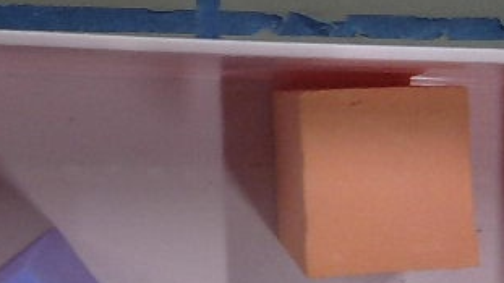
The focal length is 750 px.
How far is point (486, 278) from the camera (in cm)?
31.9
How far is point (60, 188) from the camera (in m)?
0.301
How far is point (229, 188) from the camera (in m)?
0.309
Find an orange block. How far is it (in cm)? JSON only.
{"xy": [378, 181], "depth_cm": 24.4}
